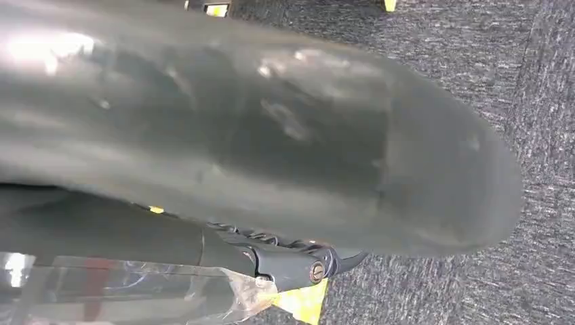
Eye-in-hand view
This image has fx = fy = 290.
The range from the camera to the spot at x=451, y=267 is 0.67m.
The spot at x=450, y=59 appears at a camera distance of 0.70m.
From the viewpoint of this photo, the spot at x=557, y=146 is 0.60m away.
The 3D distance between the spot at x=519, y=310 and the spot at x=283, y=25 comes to 0.96m.
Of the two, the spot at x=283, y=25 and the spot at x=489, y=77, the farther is the spot at x=283, y=25.
